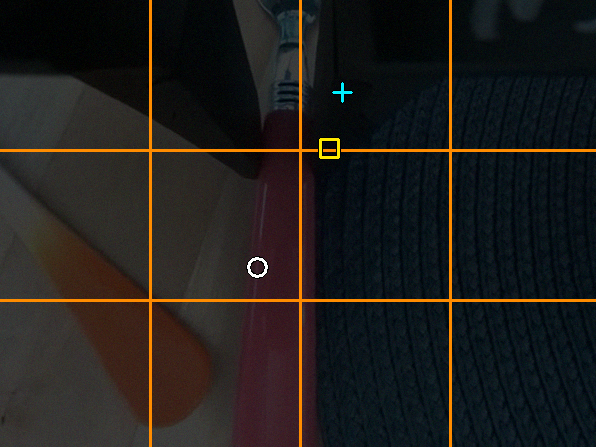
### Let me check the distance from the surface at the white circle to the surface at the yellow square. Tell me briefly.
30 mm

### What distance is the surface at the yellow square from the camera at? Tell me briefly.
Estimated at 82 mm.

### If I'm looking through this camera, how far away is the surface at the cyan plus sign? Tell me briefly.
Roughly 62 mm from the viewpoint.

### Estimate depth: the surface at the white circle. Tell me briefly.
About 88 mm.

